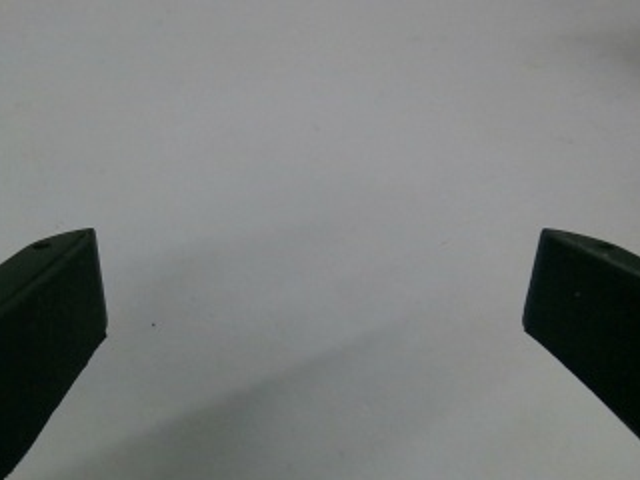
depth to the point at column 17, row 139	170 millimeters
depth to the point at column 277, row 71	225 millimeters
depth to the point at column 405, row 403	156 millimeters
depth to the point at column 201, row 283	159 millimeters
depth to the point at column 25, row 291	64 millimeters
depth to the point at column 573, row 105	267 millimeters
